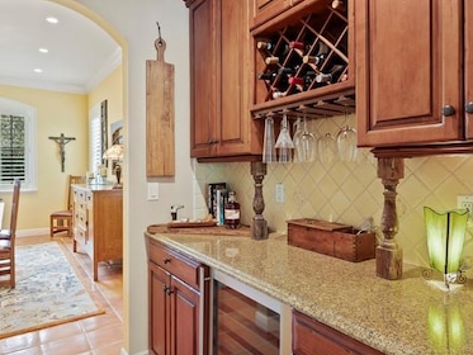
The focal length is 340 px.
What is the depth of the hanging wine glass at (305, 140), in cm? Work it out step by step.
Endpoints: (302, 117), (308, 162)
Actual size ≈ 21.7 cm
Apparent size = √((308 - 302)² + (162 - 117)²) = 45 px
Depth = focal length × actual size / apparent size = 340 × 21.7 / 45 = 164.0 cm
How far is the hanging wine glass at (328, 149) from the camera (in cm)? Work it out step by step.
Endpoints: (326, 132), (327, 162)
Actual size ≈ 14.8 cm
Apparent size = √((327 - 326)² + (162 - 132)²) = 30 px
Depth = focal length × actual size / apparent size = 340 × 14.8 / 30 = 167.7 cm
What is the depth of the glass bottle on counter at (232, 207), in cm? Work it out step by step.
Endpoints: (232, 191), (232, 228)
Actual size ≈ 24.8 cm
Apparent size = 228 - 191 = 37 px
Depth = focal length × actual size / apparent size = 340 × 24.8 / 37 = 227.9 cm
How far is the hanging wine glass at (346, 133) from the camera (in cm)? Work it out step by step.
Endpoints: (344, 112), (348, 160)
Actual size ≈ 21.0 cm
Apparent size = √((348 - 344)² + (160 - 112)²) = 48 px
Depth = focal length × actual size / apparent size = 340 × 21.0 / 48 = 148.8 cm
